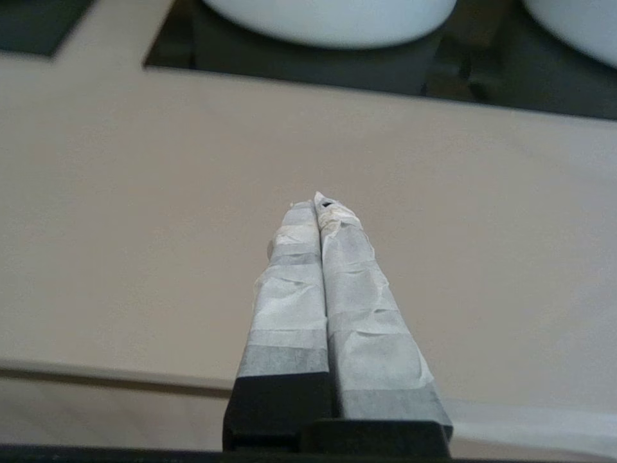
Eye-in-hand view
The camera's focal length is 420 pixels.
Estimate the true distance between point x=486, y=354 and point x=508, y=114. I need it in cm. Best guess: 24.1 cm.
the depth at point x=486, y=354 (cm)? Looks like 25.3 cm.
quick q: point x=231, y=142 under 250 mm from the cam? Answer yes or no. no
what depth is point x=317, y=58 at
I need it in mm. 410 mm.
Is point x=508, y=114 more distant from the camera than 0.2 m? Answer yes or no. yes
